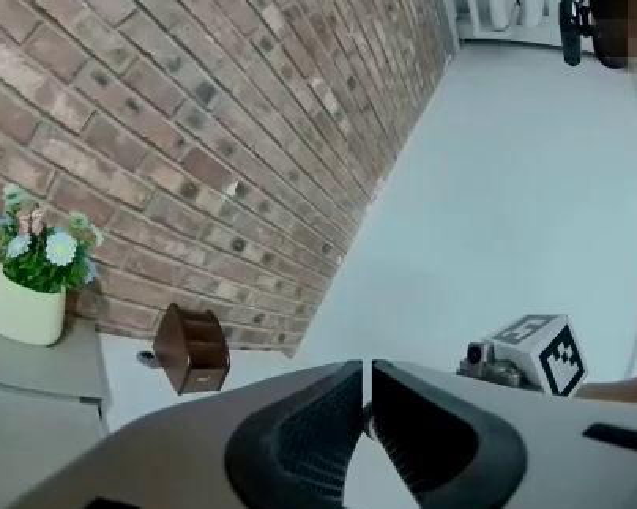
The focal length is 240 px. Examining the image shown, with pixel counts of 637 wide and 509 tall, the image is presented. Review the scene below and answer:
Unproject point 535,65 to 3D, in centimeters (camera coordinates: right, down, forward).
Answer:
(110.0, -104.0, 72.6)

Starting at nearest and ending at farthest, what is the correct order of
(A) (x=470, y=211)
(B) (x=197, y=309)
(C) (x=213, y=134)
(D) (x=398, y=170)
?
(C) (x=213, y=134) → (B) (x=197, y=309) → (A) (x=470, y=211) → (D) (x=398, y=170)

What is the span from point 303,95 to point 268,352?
2.644 ft

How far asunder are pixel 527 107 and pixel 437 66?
0.51 m

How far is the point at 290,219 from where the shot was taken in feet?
2.29

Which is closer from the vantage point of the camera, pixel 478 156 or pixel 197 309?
pixel 197 309

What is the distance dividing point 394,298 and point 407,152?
65.7cm

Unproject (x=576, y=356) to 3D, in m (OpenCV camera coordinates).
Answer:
(0.209, 0.091, 0.119)

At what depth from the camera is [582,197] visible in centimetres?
50.4

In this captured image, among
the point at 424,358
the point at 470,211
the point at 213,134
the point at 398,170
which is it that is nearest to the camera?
the point at 213,134

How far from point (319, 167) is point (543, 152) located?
2.870 ft

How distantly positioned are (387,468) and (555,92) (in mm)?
1635

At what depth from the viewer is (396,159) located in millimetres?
973

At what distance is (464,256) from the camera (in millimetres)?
704

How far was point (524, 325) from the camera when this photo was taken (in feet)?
0.56

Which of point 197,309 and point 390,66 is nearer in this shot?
point 197,309

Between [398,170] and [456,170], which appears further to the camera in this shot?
[398,170]

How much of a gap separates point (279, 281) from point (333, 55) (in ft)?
2.26

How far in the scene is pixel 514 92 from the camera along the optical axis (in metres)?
0.76

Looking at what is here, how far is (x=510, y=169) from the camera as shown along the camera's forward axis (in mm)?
690

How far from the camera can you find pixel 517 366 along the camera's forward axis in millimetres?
143

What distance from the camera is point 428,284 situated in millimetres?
745

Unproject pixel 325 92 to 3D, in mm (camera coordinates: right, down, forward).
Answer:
(4, -459, 601)
